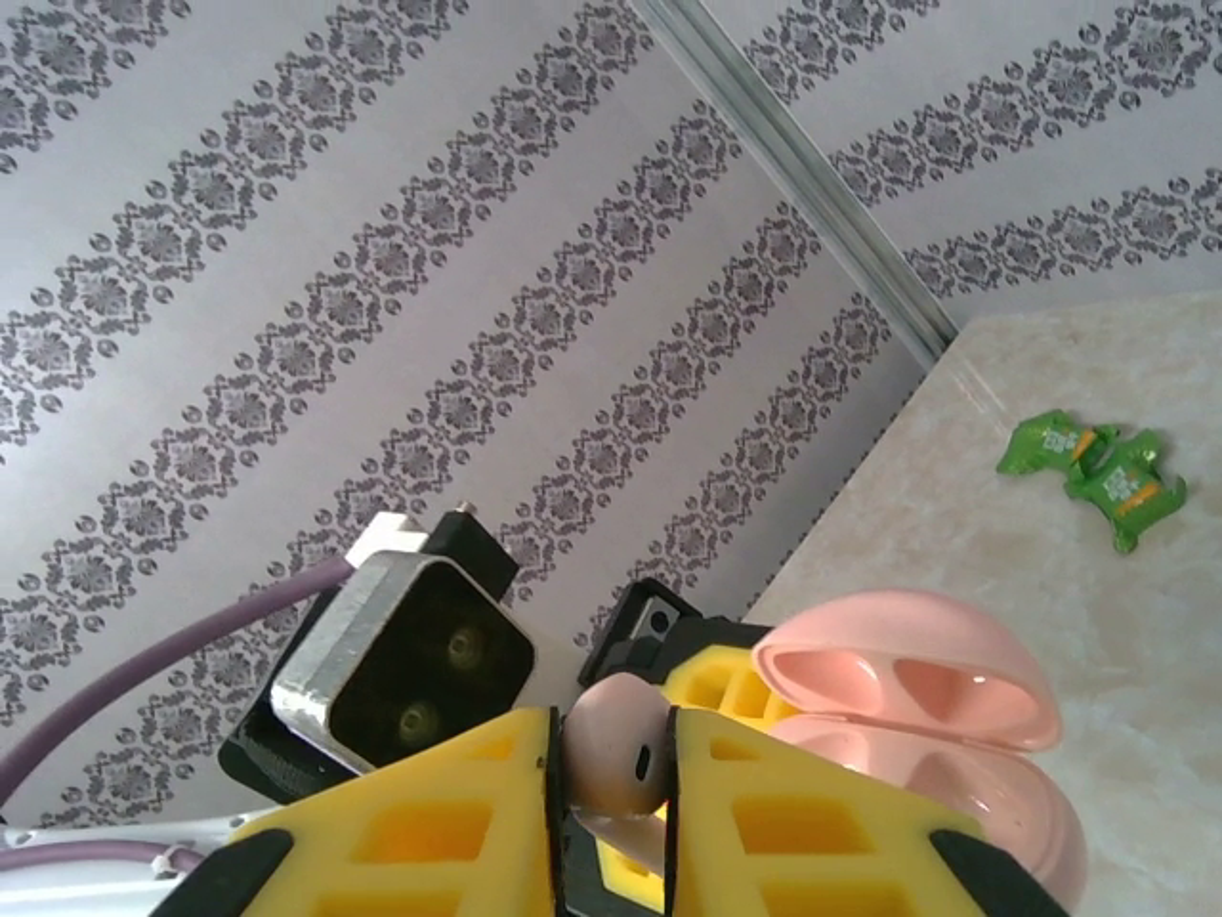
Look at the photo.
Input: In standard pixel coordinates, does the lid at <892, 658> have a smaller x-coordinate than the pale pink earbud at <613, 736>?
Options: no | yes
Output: no
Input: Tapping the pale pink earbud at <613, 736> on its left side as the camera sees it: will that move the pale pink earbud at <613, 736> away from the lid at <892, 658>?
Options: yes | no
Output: no
